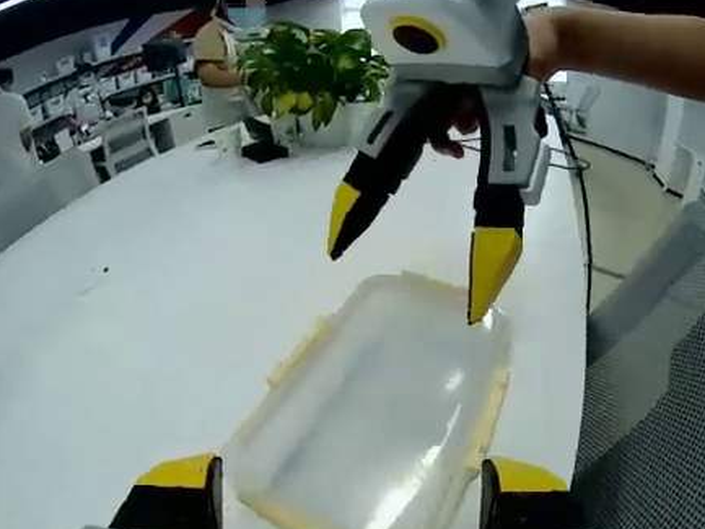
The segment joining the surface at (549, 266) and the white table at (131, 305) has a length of 0.496 meters.
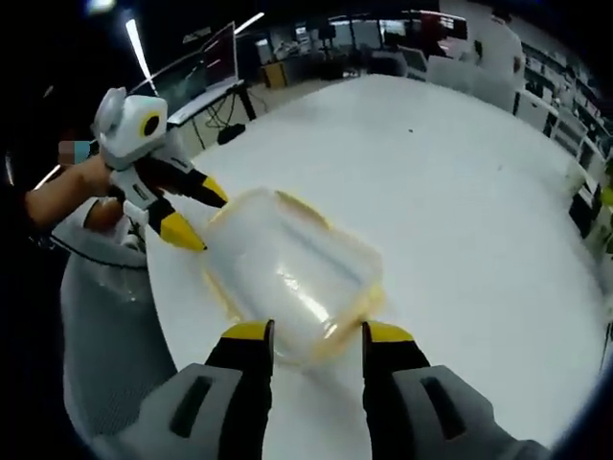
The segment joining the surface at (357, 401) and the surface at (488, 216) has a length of 0.281 meters.
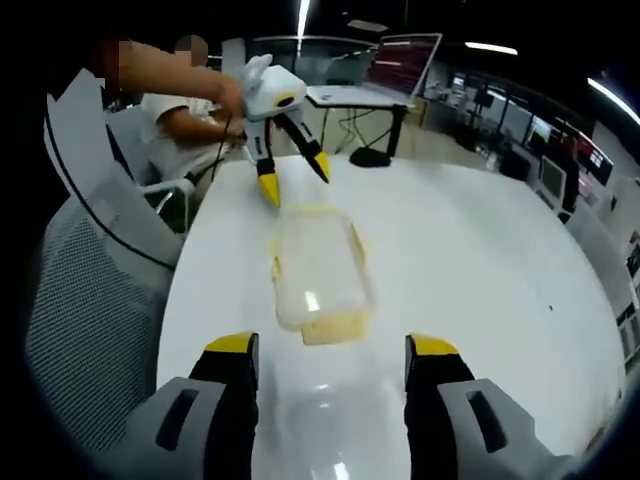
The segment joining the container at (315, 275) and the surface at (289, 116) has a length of 0.219 meters.
